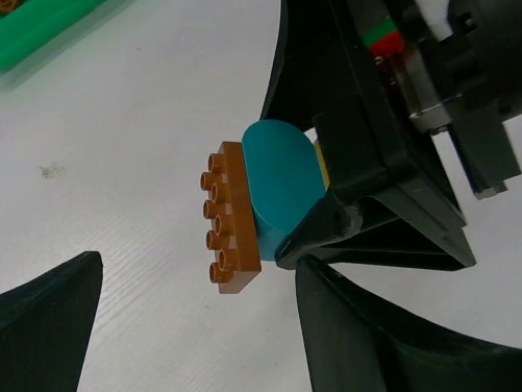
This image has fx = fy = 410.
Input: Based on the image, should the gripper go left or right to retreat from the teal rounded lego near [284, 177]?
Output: Left
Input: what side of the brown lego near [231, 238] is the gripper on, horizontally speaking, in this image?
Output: Left
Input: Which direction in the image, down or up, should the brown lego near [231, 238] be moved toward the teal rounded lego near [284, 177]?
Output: Up
